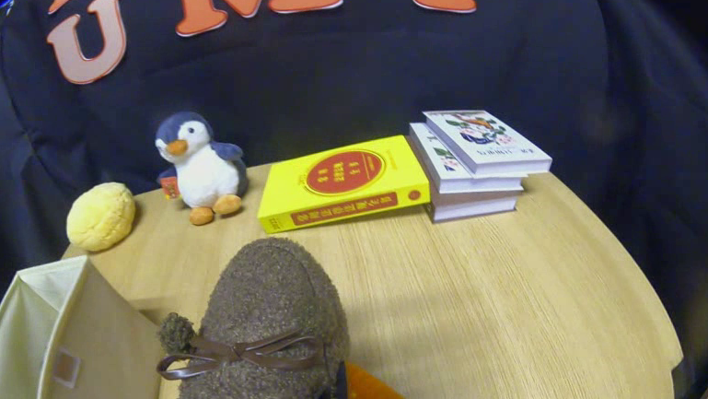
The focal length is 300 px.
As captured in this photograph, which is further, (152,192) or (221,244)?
(152,192)

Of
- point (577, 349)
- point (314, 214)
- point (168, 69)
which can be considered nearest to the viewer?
point (577, 349)

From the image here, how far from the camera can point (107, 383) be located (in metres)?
0.157

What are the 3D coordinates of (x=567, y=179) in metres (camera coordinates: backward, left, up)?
(-0.776, -0.666, 0.102)

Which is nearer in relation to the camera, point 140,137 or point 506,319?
point 506,319

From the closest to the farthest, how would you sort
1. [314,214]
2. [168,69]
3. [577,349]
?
[577,349] < [314,214] < [168,69]

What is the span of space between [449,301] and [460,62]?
1.873 ft

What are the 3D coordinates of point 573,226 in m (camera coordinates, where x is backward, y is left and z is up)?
(-0.413, -0.371, -0.033)

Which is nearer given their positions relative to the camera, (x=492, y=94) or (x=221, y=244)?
(x=221, y=244)

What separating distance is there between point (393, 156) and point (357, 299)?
28.7 centimetres

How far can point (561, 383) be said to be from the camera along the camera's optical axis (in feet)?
0.693

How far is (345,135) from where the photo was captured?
720 millimetres

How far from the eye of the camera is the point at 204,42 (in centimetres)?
52.6

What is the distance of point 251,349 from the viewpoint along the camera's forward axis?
0.329ft

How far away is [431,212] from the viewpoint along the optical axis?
1.496ft

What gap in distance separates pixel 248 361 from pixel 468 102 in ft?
2.381

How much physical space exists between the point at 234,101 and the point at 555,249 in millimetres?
722

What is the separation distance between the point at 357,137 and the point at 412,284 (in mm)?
469

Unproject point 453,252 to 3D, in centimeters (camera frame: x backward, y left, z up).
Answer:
(-40.1, -14.0, -8.1)

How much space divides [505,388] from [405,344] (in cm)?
13.0

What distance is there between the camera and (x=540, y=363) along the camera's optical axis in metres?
0.241

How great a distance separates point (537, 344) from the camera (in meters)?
0.264

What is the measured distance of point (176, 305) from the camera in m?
0.357
